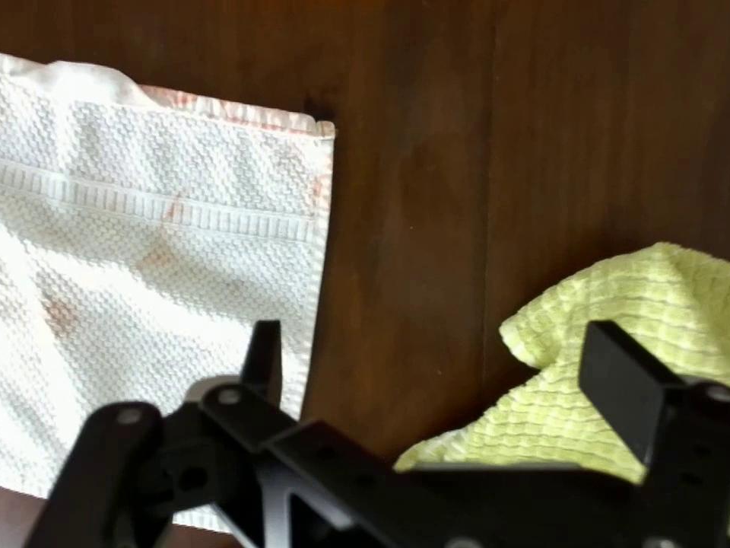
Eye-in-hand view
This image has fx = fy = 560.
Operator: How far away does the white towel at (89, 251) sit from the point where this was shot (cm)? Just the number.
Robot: 32.6
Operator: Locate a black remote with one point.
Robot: No black remote in this image.
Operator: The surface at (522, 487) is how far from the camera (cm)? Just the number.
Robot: 9.3
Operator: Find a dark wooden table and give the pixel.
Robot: (401, 198)
